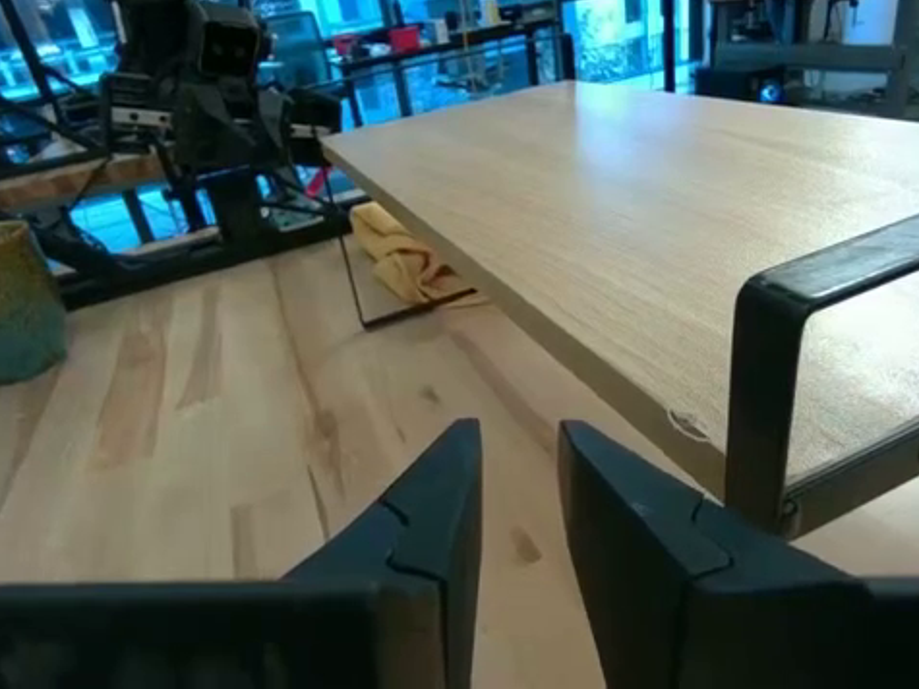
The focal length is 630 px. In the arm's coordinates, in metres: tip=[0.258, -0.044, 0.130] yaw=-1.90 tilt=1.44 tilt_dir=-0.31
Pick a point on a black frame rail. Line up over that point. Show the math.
Black frame rail: pixel (867, 262)
Where the gripper would land: below the image
Offset right in the image ≈ 0.048 m
Offset up in the image ≈ -0.008 m, after correcting for the viewing angle (in raw pixels, the point is above the landing spot)
Image right, in the arm's axes = (cos(yaw), sin(yaw)) = (cos(-1.90), sin(-1.90)) = (-0.323, -0.946)
Image up, in the arm's axes = (-sin(yaw), cos(yaw)) = (0.946, -0.323)
Move = offset right · image right + offset up · image up = 0.048 · (-0.323, -0.946) + (-0.008) · (0.946, -0.323) = (-0.023, -0.043) m
Goal = tip + move = (0.258, -0.044) + (-0.023, -0.043) = (0.235, -0.087) m
Distance to move = √((-0.023)² + (-0.043)²) = 0.049 m
Lined up before the move (within 0.02 m)? 0.049 ≥ 0.02, so no
